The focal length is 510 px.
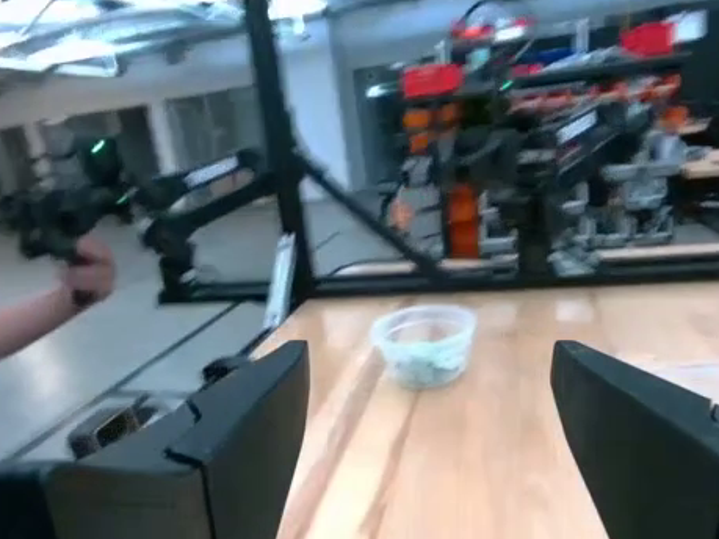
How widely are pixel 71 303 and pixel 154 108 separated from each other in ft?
16.308

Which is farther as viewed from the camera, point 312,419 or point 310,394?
point 310,394

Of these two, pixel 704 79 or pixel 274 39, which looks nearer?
pixel 274 39

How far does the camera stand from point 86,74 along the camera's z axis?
4.949 metres

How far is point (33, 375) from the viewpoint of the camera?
2.681m

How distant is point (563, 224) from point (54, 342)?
3.251 meters

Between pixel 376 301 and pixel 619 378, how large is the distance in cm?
66.8

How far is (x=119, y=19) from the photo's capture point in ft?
15.480

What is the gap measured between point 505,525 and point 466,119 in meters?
0.436

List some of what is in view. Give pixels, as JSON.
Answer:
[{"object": "small round tub", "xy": [425, 342]}]

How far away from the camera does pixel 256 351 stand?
637 millimetres

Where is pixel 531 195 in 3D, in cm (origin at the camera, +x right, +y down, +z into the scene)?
(23.5, -10.1, 68.2)

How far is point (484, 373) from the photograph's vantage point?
502mm

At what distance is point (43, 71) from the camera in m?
4.911

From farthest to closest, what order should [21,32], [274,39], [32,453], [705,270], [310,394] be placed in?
[21,32] → [32,453] → [274,39] → [705,270] → [310,394]

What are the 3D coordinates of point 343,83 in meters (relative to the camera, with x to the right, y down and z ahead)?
(-0.142, -1.764, 4.855)

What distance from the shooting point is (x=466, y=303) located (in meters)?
0.694

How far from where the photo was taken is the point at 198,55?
498.2 cm
